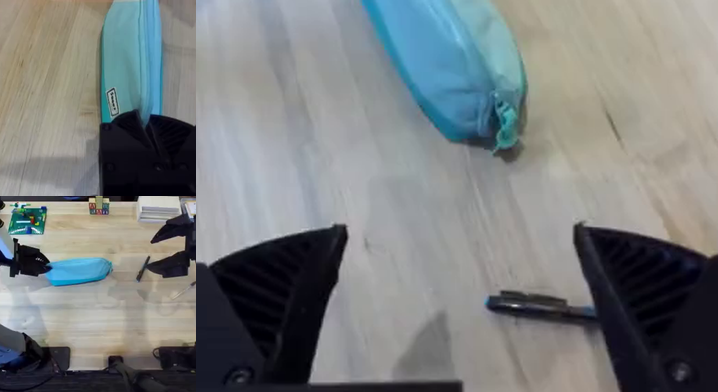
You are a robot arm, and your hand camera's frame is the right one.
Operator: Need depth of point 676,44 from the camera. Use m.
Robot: About 0.407 m from the camera.
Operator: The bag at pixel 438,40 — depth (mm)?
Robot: 344 mm or so.
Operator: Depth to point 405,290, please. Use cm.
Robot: That's 37.8 cm.
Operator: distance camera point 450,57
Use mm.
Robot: Roughly 344 mm.
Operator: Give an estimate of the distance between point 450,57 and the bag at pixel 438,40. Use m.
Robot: 0.014 m
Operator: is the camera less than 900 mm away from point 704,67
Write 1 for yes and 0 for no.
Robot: 1
